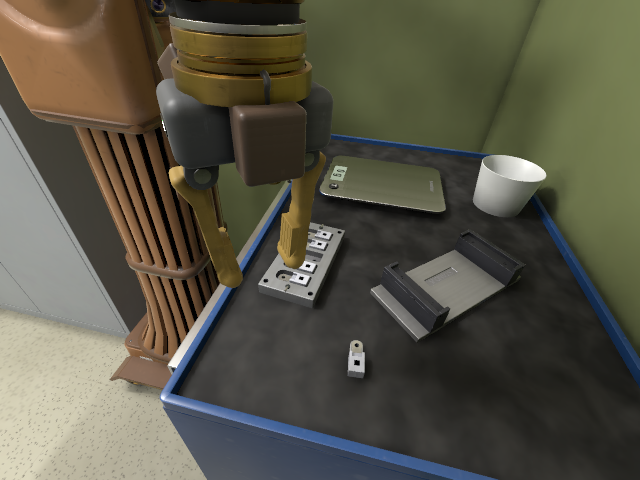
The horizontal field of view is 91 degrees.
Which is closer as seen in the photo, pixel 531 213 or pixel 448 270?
pixel 448 270

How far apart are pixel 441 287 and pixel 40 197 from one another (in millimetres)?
1125

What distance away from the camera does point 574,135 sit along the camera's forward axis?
521 mm

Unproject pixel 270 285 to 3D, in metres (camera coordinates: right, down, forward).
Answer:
(-0.060, 0.055, 0.377)

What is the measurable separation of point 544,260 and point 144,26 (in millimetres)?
726

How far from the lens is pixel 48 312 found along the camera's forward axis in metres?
1.383

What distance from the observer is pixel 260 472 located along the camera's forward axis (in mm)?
346

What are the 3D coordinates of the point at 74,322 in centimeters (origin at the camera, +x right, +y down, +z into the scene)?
(-108.9, 36.6, 138.8)

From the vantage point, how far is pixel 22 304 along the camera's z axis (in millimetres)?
1390

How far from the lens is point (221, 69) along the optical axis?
0.134 meters

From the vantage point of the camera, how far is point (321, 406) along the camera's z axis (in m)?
0.287

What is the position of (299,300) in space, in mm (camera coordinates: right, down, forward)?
(-24, 72, 371)

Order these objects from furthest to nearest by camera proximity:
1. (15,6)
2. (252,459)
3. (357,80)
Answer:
1. (357,80)
2. (15,6)
3. (252,459)

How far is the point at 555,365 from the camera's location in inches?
13.00

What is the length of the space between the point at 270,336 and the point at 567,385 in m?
0.306

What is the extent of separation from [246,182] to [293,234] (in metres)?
0.085

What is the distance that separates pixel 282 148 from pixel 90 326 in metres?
1.636

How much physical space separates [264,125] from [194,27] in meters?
0.046

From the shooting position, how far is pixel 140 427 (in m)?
1.122

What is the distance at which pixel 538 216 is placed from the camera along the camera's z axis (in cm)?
55.4

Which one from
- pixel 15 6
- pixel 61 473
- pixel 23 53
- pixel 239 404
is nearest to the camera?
pixel 239 404

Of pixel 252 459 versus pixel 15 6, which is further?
pixel 15 6
